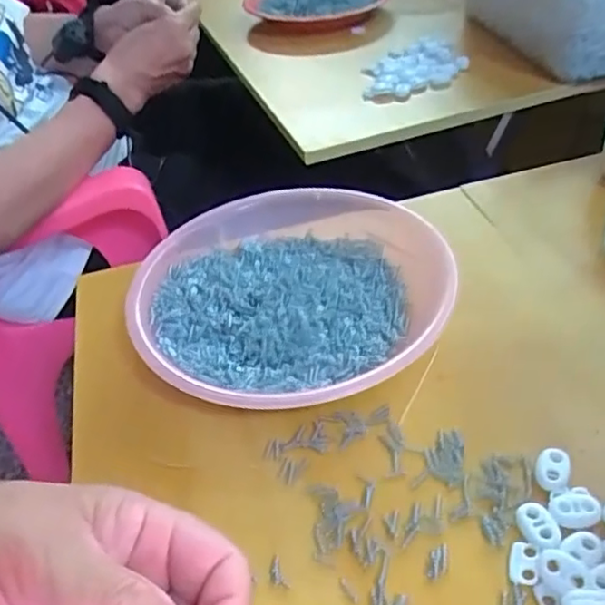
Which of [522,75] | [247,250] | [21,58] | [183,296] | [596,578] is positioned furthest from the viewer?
[21,58]

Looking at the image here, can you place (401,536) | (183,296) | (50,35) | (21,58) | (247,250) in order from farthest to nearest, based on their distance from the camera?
(50,35) > (21,58) > (247,250) > (183,296) > (401,536)

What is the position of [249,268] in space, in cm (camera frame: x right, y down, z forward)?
(-3.5, -2.3, 41.3)

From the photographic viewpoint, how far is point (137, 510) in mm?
209

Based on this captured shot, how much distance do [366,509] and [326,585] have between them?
40 mm

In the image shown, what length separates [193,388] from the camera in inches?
12.45

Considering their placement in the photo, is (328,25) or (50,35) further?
(50,35)

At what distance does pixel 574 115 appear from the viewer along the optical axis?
25.02 inches

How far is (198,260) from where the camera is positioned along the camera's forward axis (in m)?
0.417

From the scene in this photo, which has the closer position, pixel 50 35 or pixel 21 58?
pixel 21 58

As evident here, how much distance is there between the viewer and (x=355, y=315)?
368 mm

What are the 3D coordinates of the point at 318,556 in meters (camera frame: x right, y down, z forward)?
(0.007, 0.113, 0.276)

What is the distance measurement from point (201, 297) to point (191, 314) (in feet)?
0.047

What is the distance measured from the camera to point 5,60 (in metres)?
0.772

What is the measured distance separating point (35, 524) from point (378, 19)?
2.551 feet

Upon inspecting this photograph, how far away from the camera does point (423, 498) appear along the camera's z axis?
0.289 m

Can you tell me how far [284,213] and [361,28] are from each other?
453 mm

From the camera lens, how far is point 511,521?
0.277m

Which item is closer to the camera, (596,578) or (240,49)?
(596,578)

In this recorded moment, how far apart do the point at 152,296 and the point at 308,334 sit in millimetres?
102

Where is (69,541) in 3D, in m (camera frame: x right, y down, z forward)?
(-0.070, 0.072, 0.189)

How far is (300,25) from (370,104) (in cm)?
27.6

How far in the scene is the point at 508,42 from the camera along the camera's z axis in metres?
0.693
